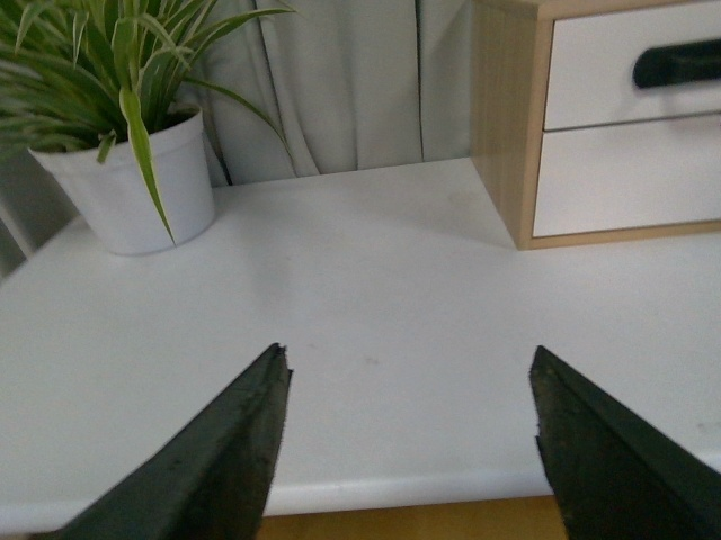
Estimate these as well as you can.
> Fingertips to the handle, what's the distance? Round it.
14 inches.
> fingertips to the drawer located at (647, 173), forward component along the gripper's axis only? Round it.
12 inches.
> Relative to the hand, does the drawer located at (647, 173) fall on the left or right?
Right.
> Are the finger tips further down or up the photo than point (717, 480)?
Up.
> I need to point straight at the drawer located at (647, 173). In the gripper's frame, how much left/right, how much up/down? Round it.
Right by 9 inches / down by 2 inches.
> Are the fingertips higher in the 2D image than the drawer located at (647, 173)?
No.
